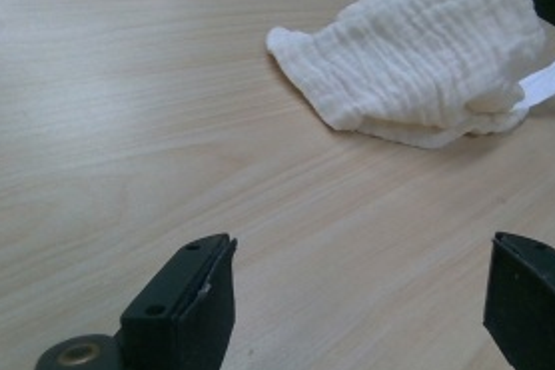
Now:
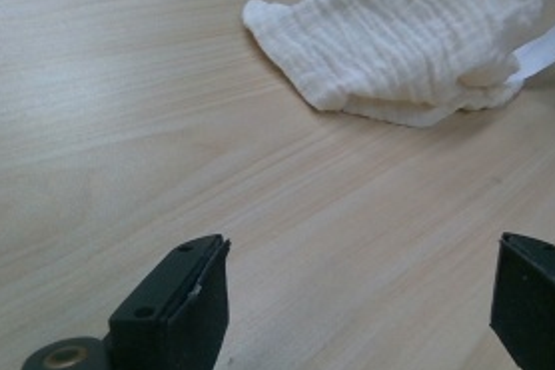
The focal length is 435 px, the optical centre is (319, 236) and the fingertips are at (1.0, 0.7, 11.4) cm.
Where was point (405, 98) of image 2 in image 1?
[416, 121]
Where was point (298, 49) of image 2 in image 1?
[317, 73]
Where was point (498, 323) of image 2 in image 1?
[491, 321]
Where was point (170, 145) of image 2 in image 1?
[198, 156]
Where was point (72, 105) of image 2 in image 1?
[112, 117]
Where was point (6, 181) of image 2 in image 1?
[53, 183]
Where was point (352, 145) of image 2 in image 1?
[365, 162]
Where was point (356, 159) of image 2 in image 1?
[369, 175]
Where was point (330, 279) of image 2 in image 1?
[343, 283]
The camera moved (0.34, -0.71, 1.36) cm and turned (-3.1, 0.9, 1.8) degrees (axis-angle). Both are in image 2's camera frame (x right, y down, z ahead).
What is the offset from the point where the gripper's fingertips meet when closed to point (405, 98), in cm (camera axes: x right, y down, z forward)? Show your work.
In image 1: (416, 121)
Lens distortion: small
With the camera's turn undone = (416, 121) rotated by (3.1, -0.9, -1.8) degrees = (406, 93)
Parallax in y = 93 - 98 = -5 px, too small to triangulate
Estimated depth ~ 24.6 cm
Right of the camera = (x - centre x) * depth / focal length = (405 - 319) * 24.6 / 435 = 4.9 cm
Down from the camera = (y - centre y) * depth / focal length = (98 - 236) * 24.6 / 435 = -7.8 cm
From the fingertips = (right, down, depth) - fingertips = (4.9, -7.8, 24.6) - (1.0, 0.7, 11.4) = (3.9, -8.5, 13.2) cm
Between the fingers? no
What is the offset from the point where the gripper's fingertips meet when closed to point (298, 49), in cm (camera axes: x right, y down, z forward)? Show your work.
In image 1: (317, 73)
Lens distortion: small
With the camera's turn undone = (317, 73) rotated by (3.1, -0.9, -1.8) degrees = (304, 46)
Parallax in x = 304 - 298 = 6 px, too small to triangulate
Estimated depth ~ 24.9 cm
Right of the camera = (x - centre x) * depth / focal length = (298 - 319) * 24.9 / 435 = -1.2 cm
Down from the camera = (y - centre y) * depth / focal length = (49 - 236) * 24.9 / 435 = -10.7 cm
From the fingertips = (right, down, depth) - fingertips = (-1.2, -10.7, 24.9) - (1.0, 0.7, 11.4) = (-2.2, -11.4, 13.5) cm
Between the fingers? no
